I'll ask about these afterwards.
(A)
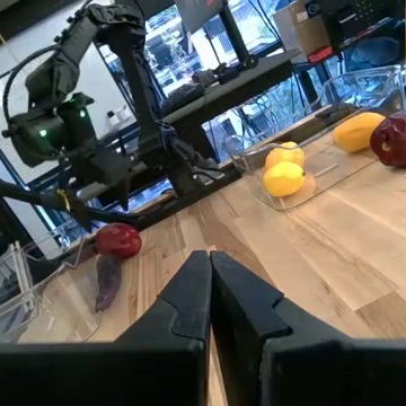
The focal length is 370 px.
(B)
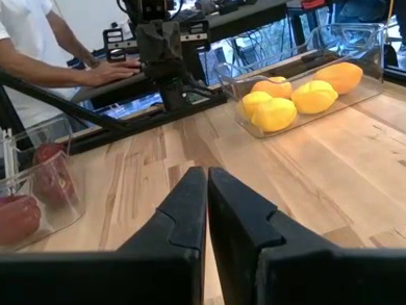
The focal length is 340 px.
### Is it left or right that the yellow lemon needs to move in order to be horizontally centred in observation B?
left

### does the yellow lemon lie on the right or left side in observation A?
right

